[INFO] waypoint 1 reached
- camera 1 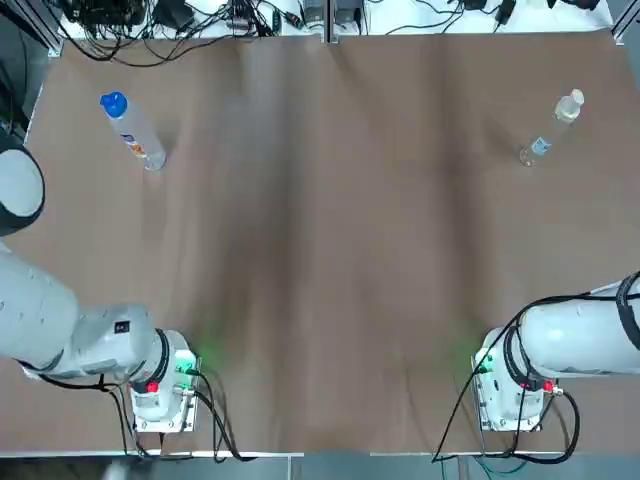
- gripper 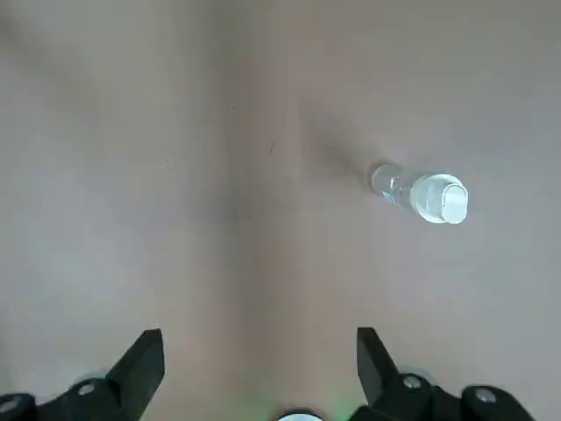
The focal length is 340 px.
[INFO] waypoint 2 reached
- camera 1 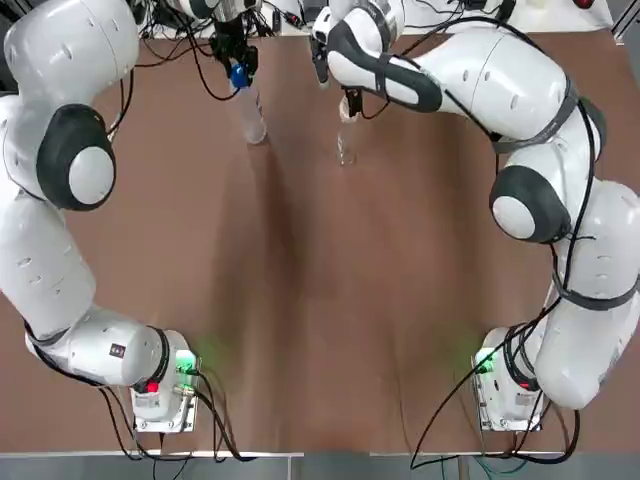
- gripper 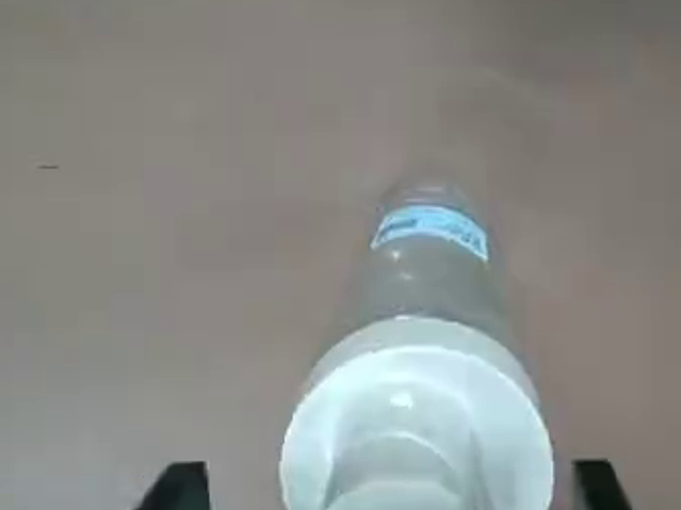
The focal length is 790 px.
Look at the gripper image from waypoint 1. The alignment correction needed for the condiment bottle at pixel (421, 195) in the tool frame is 17.7 cm to the right and 4.5 cm up.
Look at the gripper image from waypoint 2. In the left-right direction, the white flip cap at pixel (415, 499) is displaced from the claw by 0.5 cm to the right.
